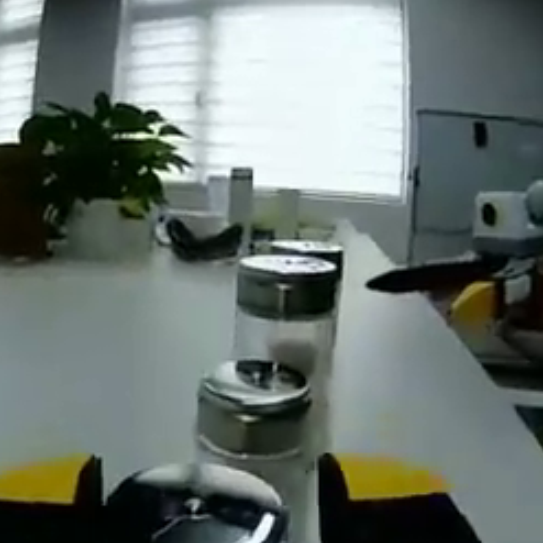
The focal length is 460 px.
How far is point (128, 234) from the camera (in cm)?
99.5
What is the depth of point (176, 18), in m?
2.627
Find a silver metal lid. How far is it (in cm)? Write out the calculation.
Pixel: (280, 286)
Endpoints: (238, 286), (337, 286)
Size in the image = 337 - 238 = 99 px
True size ≈ 5.4 cm
Depth = focal length × true size / size in the image = 460 × 5.4 / 99 = 25.1 cm
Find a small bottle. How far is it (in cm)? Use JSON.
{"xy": [196, 533], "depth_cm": 10.5}
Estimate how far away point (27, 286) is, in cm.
69.1
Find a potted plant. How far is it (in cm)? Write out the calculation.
Pixel: (108, 154)
Endpoints: (44, 189), (184, 160)
Size in the image = √((184 - 44)² + (189 - 160)²) = 143 px
True size ≈ 32.4 cm
Depth = focal length × true size / size in the image = 460 × 32.4 / 143 = 104.2 cm
